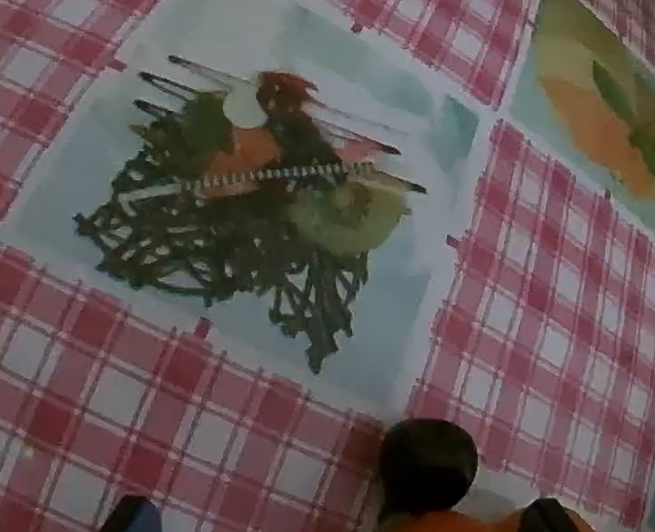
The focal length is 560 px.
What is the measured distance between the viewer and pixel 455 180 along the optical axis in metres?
0.185

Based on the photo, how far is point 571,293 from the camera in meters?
0.193

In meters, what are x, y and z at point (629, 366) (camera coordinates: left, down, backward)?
(-0.121, 0.037, -0.197)

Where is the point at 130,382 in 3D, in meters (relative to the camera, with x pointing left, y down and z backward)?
(0.049, 0.028, -0.130)

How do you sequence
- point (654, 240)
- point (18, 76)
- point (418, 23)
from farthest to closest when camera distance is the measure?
point (654, 240), point (418, 23), point (18, 76)

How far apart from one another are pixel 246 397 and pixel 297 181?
6.4cm

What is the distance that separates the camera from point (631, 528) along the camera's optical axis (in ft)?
0.588

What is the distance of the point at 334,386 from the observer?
15.0 centimetres

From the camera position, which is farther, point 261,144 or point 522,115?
point 522,115

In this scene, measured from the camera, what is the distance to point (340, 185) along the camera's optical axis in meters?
0.167

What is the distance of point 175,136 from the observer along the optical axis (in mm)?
152

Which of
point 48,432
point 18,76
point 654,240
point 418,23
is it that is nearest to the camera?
point 48,432

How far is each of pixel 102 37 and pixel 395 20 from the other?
0.105 m

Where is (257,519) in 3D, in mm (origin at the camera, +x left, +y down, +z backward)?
(18, 64, -132)

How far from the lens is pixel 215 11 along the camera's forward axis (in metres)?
0.168

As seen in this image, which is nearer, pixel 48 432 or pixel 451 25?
pixel 48 432

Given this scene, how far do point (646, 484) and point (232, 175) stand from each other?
0.194m

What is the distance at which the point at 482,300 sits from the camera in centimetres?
17.6

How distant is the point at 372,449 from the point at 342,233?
63 millimetres

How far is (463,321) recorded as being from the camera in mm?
171

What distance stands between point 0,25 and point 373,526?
18.7 centimetres

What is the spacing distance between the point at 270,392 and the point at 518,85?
157 mm
